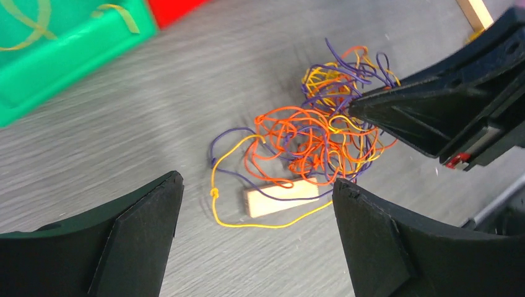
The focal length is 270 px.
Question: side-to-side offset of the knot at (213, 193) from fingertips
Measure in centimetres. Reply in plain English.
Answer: The horizontal offset in the image from the tool tip to the knot at (213, 193) is 4.1 cm to the left.

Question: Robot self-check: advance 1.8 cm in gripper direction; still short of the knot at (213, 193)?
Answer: yes

